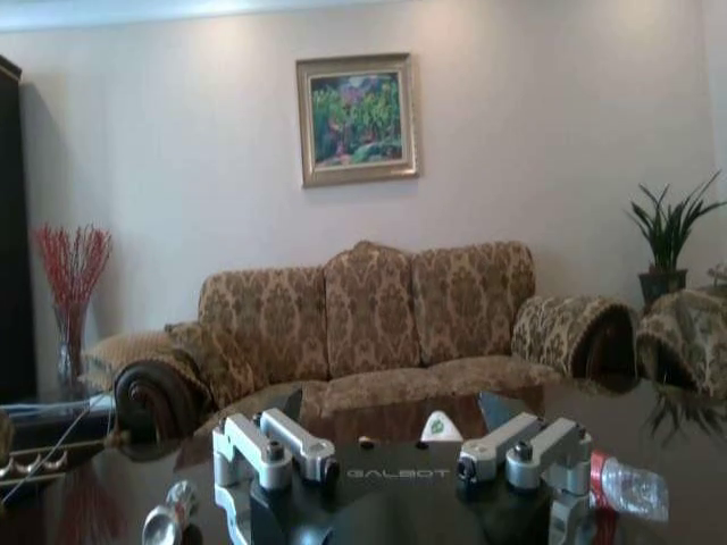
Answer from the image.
Query: Which is farther away in this picture, the point at <575, 383> or the point at <464, 50>? Answer in a sentence.
Result: Comparing the point at <464, 50> and the point at <575, 383>, the more distant object is the point at <464, 50>.
Query: For this image, is the camera closer to the point at <370, 372> or not, when compared with the point at <197, 67>? (yes/no)
Result: Yes
Query: Less than 1 m between the lens and the point at <19, 464>? (yes/no)
Result: No
Query: Give the depth of the point at <434, 60> relative to the camera. Answer in a sentence.
Result: The picture puts the point at <434, 60> at a depth of 2.64 m.
